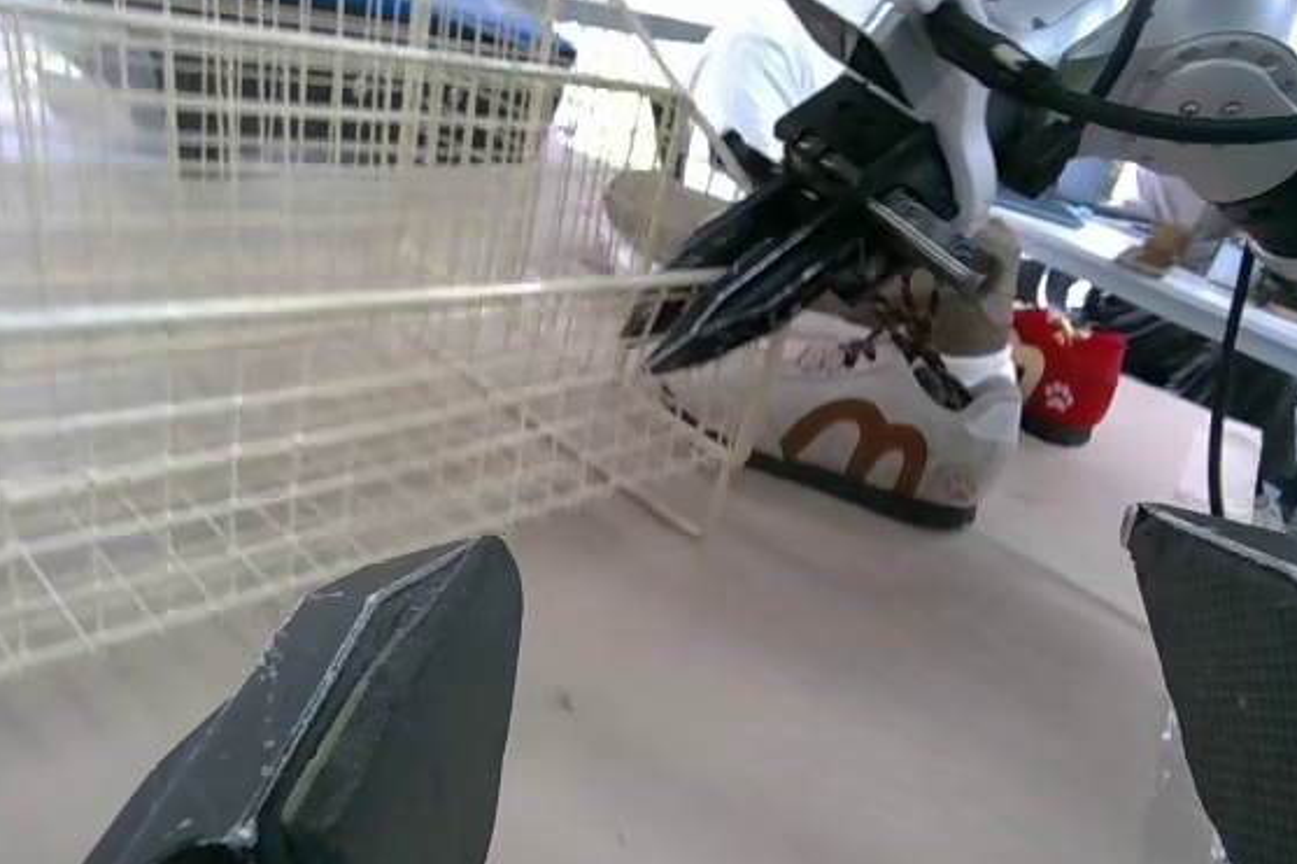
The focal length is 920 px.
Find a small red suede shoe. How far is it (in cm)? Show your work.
Pixel: (1069, 364)
Opposite edges: (1041, 439), (1073, 327)
Span in the image = √((1073 − 1041)² + (439 − 327)²) = 116 px
Actual span ≈ 6.9 cm
Depth = focal length × actual span ÷ span in the image = 920 × 6.9 ÷ 116 = 54.7 cm
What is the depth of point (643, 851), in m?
0.23
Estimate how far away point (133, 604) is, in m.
0.24
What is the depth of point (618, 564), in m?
0.33
